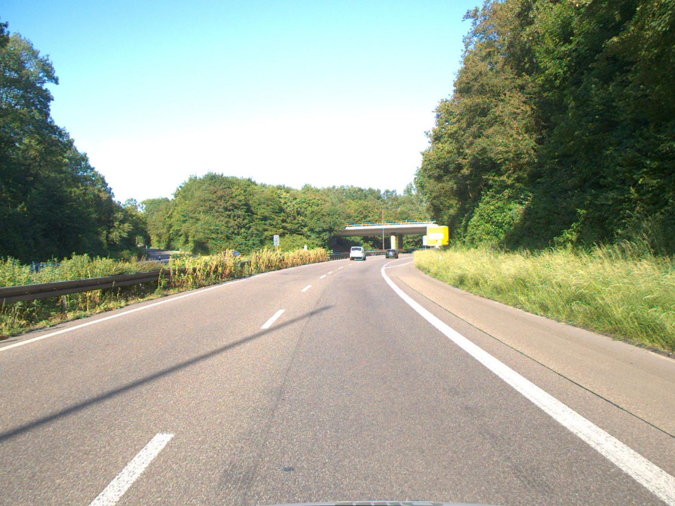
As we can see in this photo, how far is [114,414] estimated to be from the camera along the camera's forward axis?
648 centimetres

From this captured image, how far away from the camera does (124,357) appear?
969 cm

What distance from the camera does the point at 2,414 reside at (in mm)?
6446

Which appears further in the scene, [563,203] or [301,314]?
[563,203]

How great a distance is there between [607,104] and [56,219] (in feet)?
181

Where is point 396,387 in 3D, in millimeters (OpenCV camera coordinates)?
(672, 1455, 7735)

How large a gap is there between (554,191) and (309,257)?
37.9 metres

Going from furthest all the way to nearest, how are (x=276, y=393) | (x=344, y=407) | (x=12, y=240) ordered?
(x=12, y=240) > (x=276, y=393) > (x=344, y=407)

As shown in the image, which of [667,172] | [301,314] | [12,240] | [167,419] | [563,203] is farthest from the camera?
[12,240]

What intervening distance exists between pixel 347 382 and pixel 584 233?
788 inches

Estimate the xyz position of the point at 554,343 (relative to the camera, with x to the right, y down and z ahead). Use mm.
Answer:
(3636, 1449, 11342)

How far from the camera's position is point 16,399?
6.97 meters

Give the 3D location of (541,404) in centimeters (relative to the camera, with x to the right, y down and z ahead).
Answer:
(207, 146, 686)

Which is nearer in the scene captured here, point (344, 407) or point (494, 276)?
point (344, 407)

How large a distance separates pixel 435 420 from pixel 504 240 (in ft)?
113

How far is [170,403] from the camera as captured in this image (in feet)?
22.7

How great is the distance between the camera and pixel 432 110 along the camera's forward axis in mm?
59473

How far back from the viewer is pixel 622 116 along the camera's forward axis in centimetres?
2150

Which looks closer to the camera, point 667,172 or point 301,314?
point 301,314

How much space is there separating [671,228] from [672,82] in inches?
145

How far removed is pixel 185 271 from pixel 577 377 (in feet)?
67.3

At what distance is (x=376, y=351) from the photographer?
10.5m

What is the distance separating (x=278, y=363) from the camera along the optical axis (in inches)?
366
